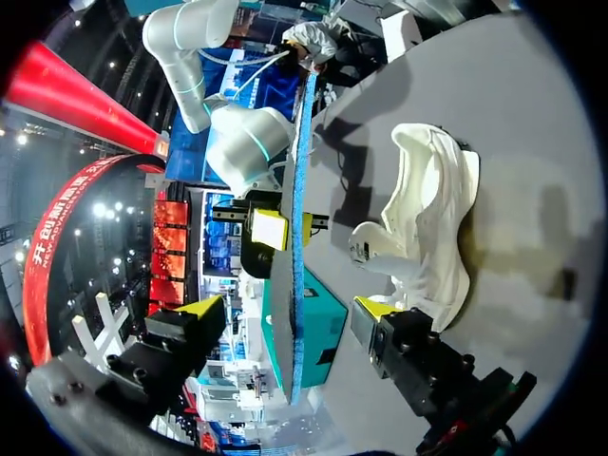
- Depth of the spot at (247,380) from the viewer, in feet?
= 13.0
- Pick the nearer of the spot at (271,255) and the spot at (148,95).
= spot at (271,255)
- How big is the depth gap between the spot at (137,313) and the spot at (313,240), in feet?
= 12.5
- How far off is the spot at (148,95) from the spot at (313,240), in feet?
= 23.4
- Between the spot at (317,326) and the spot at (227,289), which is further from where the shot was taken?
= spot at (227,289)
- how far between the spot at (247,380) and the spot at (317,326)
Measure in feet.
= 17.3
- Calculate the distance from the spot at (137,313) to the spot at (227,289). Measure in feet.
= 11.1
